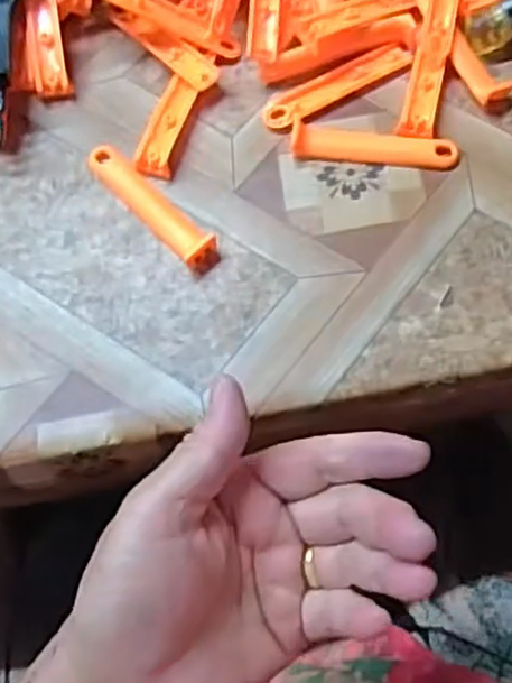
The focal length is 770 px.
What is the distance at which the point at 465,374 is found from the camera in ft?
1.043

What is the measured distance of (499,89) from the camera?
1.144 feet

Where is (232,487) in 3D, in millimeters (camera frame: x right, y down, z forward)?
(-8, 55, 292)

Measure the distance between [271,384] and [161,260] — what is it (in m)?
0.075

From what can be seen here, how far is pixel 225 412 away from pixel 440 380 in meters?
0.098

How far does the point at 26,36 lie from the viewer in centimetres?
36.8

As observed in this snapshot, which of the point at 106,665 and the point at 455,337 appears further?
the point at 455,337

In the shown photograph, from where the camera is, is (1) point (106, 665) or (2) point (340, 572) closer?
(1) point (106, 665)

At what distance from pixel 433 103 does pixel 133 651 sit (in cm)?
25.9

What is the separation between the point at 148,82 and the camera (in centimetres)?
37.4

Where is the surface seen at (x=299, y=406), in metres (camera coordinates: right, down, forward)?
(0.019, 0.027, 0.324)

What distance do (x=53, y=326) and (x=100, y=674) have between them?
0.146m

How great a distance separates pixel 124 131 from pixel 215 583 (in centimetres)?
20.9

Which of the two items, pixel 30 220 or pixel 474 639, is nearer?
pixel 30 220

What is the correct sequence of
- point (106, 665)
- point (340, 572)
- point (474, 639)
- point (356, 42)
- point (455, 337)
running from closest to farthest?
point (106, 665) < point (340, 572) < point (455, 337) < point (356, 42) < point (474, 639)

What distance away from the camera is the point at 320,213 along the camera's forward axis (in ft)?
1.135

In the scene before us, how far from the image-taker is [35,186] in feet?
1.191

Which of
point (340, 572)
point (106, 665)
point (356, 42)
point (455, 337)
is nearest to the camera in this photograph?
point (106, 665)

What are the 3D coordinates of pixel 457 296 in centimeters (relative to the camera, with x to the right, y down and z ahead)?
(8.8, -2.0, 32.7)

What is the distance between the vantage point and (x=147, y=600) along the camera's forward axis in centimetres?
26.0

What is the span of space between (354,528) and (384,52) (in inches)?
8.84

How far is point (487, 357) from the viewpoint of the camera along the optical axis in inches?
12.53

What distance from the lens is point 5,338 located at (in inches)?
13.48
